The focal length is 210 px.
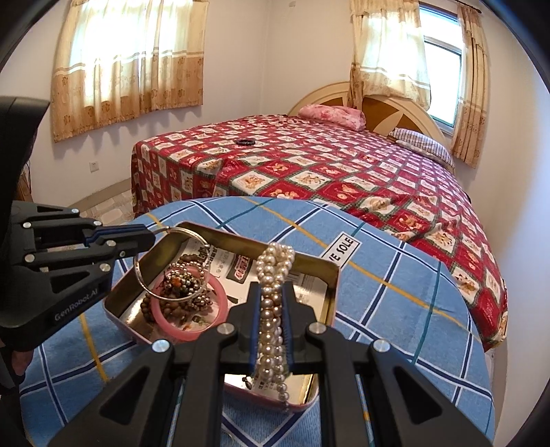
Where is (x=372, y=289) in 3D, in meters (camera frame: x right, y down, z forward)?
(0.128, 0.068, 0.232)

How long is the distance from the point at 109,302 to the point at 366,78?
2380mm

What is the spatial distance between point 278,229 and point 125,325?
235mm

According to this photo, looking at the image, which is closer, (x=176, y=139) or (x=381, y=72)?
(x=176, y=139)

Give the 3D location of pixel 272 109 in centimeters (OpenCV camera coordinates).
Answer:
(4.6, -160.9, 238.6)

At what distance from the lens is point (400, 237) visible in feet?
1.074

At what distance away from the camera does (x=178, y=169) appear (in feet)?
2.117

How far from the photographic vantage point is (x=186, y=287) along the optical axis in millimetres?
190

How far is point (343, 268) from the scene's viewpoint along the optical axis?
262 millimetres

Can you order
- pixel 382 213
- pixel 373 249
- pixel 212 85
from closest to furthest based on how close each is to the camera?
pixel 373 249 → pixel 382 213 → pixel 212 85

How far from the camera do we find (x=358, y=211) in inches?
15.45

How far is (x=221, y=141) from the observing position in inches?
31.63

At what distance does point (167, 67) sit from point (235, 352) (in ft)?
6.947

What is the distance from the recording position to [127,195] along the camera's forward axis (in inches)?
62.30

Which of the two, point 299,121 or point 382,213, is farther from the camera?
point 299,121

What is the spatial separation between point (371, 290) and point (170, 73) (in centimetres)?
211.2

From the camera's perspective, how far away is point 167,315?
7.03 inches

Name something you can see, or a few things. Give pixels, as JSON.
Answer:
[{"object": "pearl strand", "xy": [273, 272]}, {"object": "small dark ring", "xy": [245, 142]}]
